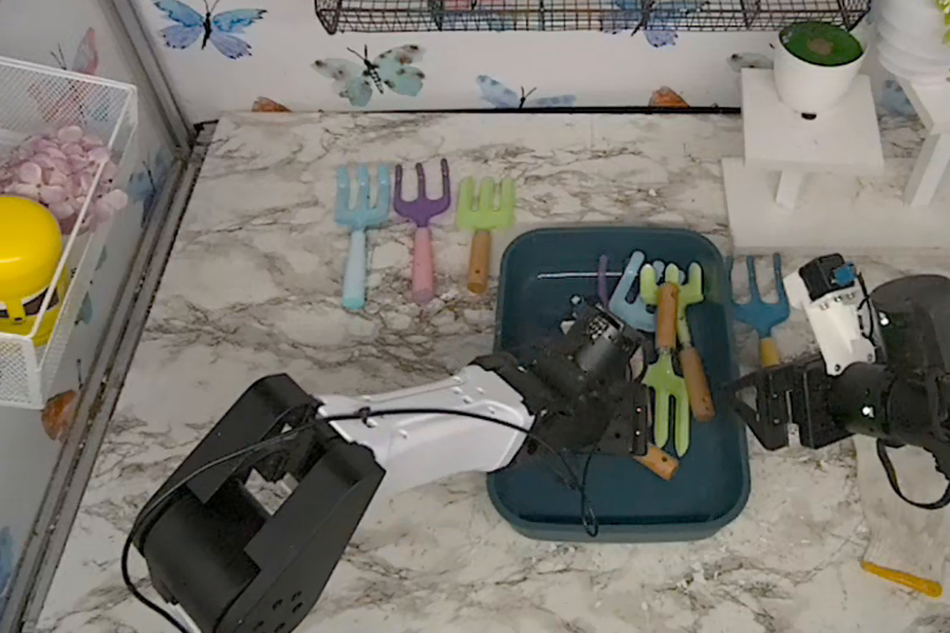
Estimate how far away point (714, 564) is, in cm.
87.5
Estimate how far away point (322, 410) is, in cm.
52.1
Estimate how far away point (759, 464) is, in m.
0.940
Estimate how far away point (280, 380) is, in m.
0.529
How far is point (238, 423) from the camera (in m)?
0.507
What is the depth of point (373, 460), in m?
0.510
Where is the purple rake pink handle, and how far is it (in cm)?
(422, 245), 110.2 cm
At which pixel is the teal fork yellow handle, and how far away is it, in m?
(759, 311), 1.059 m
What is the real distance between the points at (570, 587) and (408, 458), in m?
0.388
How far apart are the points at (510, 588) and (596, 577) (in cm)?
8.1
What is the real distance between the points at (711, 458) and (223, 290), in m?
0.594
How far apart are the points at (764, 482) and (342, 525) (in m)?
0.551
